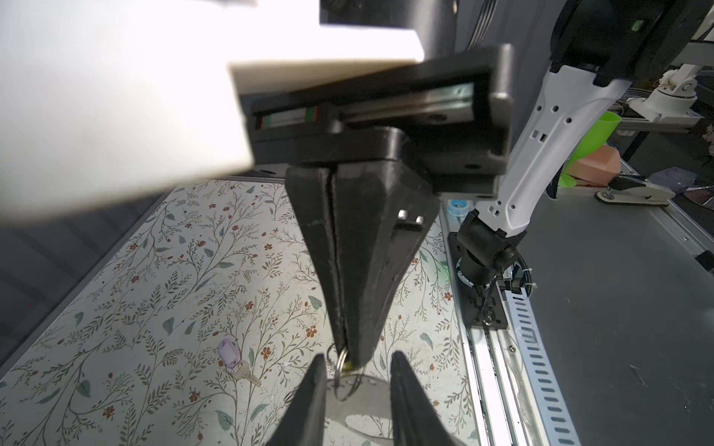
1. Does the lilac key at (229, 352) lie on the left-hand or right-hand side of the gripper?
Left for the lilac key at (229, 352).
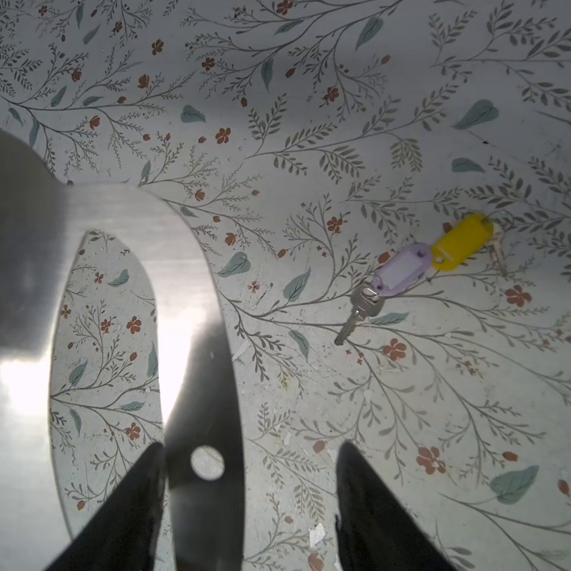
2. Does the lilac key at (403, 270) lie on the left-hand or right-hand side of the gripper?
Right for the lilac key at (403, 270).
